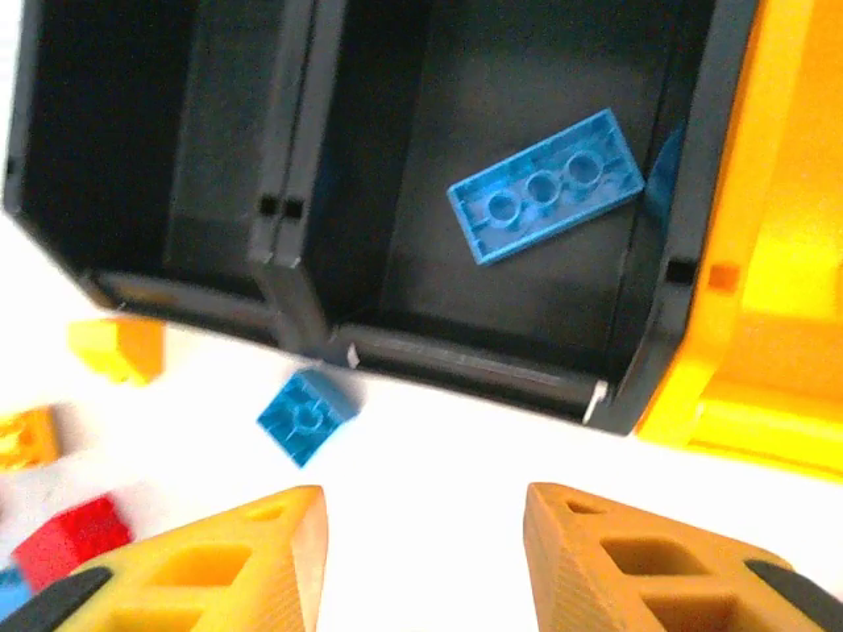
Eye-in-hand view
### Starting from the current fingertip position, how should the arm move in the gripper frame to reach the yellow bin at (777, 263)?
It's 13.2 cm right, 0.6 cm up and 11.2 cm forward.

